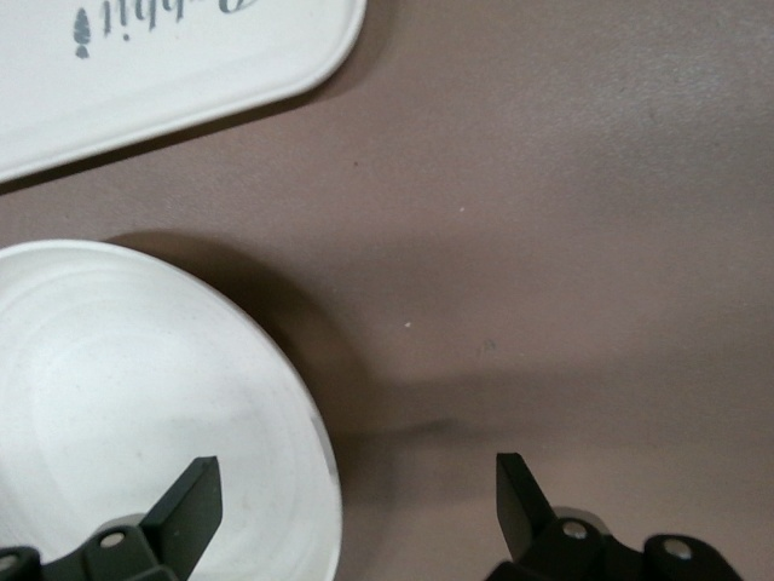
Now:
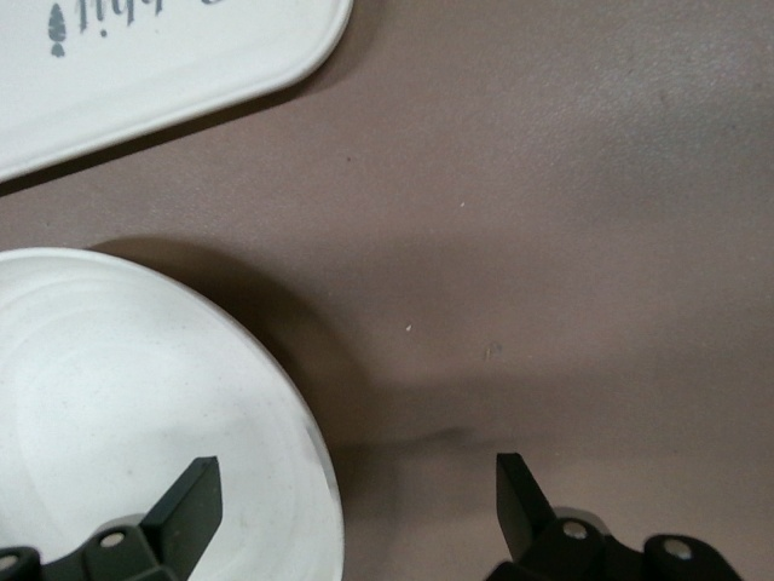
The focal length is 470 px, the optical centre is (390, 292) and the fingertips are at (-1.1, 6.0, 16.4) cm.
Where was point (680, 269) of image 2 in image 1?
[664, 276]
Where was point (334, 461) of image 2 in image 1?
[335, 447]
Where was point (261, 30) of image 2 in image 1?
[276, 40]
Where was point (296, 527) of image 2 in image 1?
[297, 510]
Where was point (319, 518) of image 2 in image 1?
[319, 502]
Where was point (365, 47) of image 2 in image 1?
[375, 58]
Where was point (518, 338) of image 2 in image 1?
[511, 336]
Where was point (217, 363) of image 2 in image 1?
[225, 353]
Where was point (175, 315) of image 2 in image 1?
[187, 306]
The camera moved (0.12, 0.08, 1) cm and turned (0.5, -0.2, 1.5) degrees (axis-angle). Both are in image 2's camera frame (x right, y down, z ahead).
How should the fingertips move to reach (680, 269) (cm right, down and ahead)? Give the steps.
Match in image 1: (664, 276)
Lens distortion: small
Corrected for the turn = (664, 276) rotated by (-0.5, 0.2, -1.5) degrees = (666, 273)
Shift in x = 666 - 680 = -14 px
Pixels from centre = 666 - 390 = 276 px
Depth = (focal length * move right - pixels from centre * move ahead) / shift = (470 * 0.12 - 276 * 1) / (-14) = (56.4 - 276) / (-14) = -219.6 / (-14) = 15.7 cm
Right of the camera = (x - centre x) * depth / focal length = (680 - 390) * 15.7 / 470 = 9.7 cm
Down from the camera = (y - centre y) * depth / focal length = (269 - 292) * 15.7 / 470 = -0.8 cm
Offset = (right, down, depth) - fingertips = (9.7, -0.8, 15.7) - (-1.1, 6.0, 16.4) = (10.8, -6.8, -0.7) cm
Would the fingertips close on that exact spot? no
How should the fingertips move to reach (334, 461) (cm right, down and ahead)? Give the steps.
Match in image 1: (335, 447)
Lens distortion: small
Corrected for the turn = (335, 447) rotated by (-0.5, 0.2, -1.5) degrees = (341, 453)
Shift in y = 453 - 461 = -8 px, too small to triangulate
Depth: about 19.0 cm
Right of the camera = (x - centre x) * depth / focal length = (334 - 390) * 19.0 / 470 = -2.3 cm
Down from the camera = (y - centre y) * depth / focal length = (461 - 292) * 19.0 / 470 = 6.8 cm
Offset = (right, down, depth) - fingertips = (-2.3, 6.8, 19.0) - (-1.1, 6.0, 16.4) = (-1.2, 0.8, 2.6) cm
Would the fingertips close on that exact spot? no
